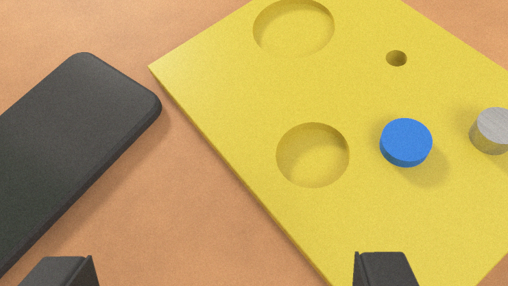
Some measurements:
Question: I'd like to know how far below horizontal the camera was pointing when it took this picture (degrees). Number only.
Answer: 60

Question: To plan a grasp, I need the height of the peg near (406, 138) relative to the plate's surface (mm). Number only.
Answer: 7

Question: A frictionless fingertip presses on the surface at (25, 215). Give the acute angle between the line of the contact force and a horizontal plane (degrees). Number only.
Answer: 90

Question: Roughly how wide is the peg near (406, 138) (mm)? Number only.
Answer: 24

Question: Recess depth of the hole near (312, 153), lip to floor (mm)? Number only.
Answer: 7

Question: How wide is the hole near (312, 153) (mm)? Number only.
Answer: 37

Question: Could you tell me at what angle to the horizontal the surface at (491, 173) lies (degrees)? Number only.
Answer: 0

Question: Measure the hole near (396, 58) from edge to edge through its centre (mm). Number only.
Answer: 12

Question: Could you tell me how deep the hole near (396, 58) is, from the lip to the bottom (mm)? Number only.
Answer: 9

